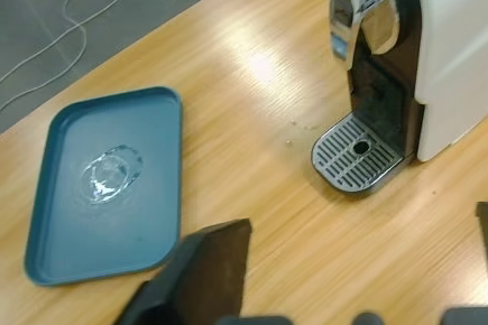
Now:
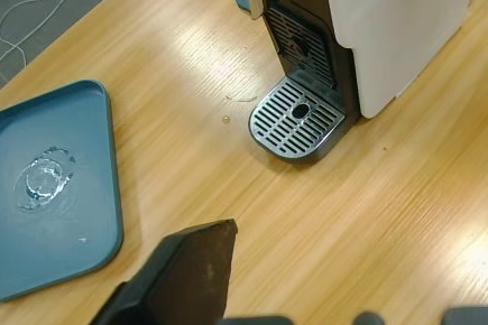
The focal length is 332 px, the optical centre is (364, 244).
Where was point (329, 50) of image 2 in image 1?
[404, 103]
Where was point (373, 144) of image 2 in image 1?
[423, 186]
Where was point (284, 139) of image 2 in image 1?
[342, 172]
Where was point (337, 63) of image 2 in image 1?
[408, 114]
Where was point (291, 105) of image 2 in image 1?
[353, 141]
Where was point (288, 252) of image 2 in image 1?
[331, 279]
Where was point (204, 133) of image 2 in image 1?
[266, 154]
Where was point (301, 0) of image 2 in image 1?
[390, 57]
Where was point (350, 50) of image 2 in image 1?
[423, 106]
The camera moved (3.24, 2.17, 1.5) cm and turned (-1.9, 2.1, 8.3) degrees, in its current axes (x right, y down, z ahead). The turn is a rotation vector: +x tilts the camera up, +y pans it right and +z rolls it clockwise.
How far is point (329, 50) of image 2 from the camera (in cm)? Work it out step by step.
Match in image 1: (404, 103)
Lens distortion: small
Corrected for the turn = (404, 103) rotated by (1.9, -2.1, -8.3) degrees = (370, 87)
Parallax in x = 370 − 329 = 41 px
Pixels from centre = 370 − 364 = 6 px
Depth = (focal length × move right − pixels from centre × move ahead) ÷ parallax = (332 × 3.24 − 6 × 1.5) ÷ 41 = (1075.68 − 9) ÷ 41 = 1066.68 ÷ 41 = 26.0 cm
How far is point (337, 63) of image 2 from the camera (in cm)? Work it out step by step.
Match in image 1: (408, 114)
Lens distortion: small
Corrected for the turn = (408, 114) rotated by (1.9, -2.1, -8.3) degrees = (376, 97)
Parallax in x = 376 − 337 = 39 px
Pixels from centre = 376 − 364 = 12 px
Depth = (focal length × move right − pixels from centre × move ahead) ÷ parallax = (332 × 3.24 − 12 × 1.5) ÷ 39 = (1075.68 − 18) ÷ 39 = 1057.68 ÷ 39 = 27.1 cm
